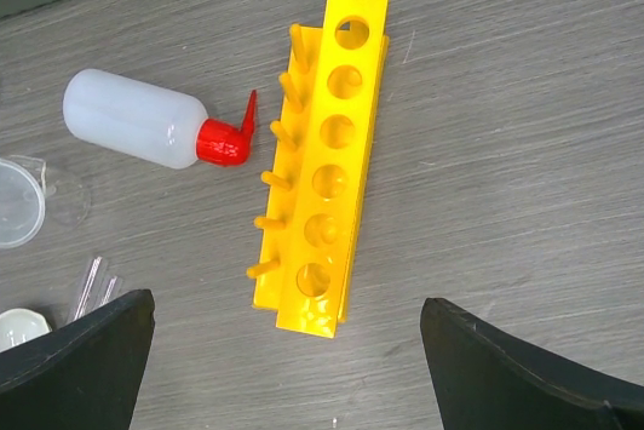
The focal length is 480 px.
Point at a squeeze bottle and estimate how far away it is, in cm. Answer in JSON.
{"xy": [159, 125], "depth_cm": 36.0}
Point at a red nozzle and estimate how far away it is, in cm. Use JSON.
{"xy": [223, 145], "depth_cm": 36.1}
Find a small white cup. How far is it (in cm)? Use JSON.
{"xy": [16, 327], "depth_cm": 42.3}
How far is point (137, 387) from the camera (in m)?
0.137
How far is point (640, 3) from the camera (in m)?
0.354
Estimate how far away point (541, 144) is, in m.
0.366
